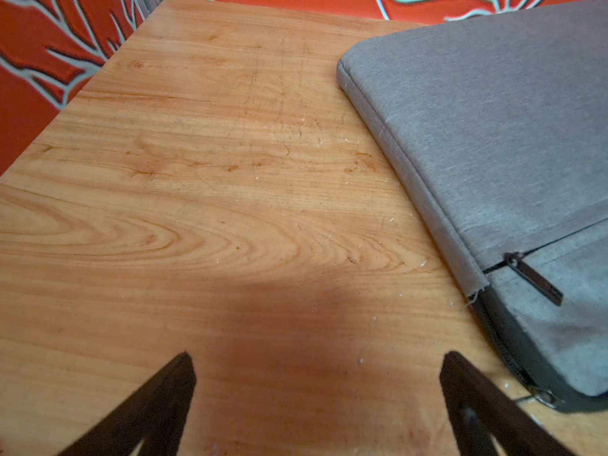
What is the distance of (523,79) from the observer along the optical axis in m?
0.199

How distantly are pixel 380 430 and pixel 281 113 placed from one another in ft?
0.774

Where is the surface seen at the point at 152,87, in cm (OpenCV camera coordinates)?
(-15.8, -13.8, 27.0)

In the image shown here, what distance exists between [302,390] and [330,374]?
17 mm

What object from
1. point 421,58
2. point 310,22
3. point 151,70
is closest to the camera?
point 421,58

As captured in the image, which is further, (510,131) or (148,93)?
(148,93)

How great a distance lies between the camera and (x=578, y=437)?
0.407ft

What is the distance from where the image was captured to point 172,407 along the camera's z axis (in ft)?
0.285

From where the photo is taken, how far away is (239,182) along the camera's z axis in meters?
0.205

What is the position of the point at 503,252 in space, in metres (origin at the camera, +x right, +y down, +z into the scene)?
(0.106, 0.012, 0.131)

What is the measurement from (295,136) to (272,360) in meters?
0.167

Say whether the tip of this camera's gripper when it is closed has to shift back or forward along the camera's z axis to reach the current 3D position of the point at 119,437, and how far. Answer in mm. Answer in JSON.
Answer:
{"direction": "back", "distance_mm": 31}

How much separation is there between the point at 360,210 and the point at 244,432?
0.143 m

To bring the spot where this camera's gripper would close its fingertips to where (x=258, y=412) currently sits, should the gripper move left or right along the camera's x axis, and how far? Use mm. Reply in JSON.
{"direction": "left", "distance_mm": 28}

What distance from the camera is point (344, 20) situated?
0.338 meters

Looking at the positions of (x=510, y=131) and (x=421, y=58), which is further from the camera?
(x=421, y=58)

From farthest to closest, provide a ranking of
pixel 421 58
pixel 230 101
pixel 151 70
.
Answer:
pixel 151 70 → pixel 230 101 → pixel 421 58

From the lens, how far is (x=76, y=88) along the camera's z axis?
0.963ft

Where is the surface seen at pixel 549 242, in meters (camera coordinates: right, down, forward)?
(0.132, 0.007, 0.132)

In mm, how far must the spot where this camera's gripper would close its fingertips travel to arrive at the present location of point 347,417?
61

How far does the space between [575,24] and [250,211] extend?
36.0 cm

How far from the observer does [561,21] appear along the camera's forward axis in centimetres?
24.2

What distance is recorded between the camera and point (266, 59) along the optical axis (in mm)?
290

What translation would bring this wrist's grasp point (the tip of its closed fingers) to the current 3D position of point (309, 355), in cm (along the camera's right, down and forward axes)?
(-0.1, 2.0, 5.2)

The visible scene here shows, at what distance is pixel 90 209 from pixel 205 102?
13.3 centimetres

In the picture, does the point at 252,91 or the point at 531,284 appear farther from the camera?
the point at 252,91

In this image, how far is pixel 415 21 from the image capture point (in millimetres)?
356
